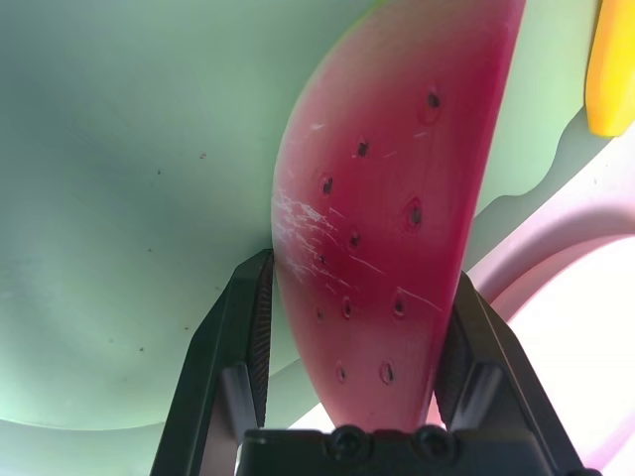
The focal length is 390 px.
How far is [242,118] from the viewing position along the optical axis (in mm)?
115

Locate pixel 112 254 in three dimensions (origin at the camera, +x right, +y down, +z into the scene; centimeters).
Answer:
(-5.9, 0.5, 11.4)

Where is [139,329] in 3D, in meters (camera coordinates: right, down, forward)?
(-0.055, 0.029, 0.124)

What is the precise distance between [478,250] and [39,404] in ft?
0.559

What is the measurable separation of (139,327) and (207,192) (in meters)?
0.048

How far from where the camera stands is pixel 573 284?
183mm

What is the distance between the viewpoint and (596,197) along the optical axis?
7.26 inches

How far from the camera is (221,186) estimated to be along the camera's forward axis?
0.393ft

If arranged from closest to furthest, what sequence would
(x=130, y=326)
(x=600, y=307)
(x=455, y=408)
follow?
1. (x=455, y=408)
2. (x=130, y=326)
3. (x=600, y=307)

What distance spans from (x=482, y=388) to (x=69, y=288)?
11.3 centimetres

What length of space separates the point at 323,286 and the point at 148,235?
0.055 metres

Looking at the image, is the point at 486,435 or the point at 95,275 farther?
the point at 95,275

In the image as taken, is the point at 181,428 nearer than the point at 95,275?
Yes

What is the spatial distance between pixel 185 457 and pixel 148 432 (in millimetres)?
90

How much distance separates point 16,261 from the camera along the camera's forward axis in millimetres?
106

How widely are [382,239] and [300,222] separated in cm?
2.7

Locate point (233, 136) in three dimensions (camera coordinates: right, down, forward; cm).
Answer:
(-2.3, -3.0, 11.6)

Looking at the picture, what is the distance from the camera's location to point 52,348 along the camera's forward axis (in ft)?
0.382

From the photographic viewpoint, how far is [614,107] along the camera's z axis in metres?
0.156

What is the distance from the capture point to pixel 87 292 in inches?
4.53

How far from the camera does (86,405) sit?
0.415 ft

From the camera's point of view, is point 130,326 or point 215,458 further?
point 130,326

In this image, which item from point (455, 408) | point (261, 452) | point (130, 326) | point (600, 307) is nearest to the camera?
point (261, 452)
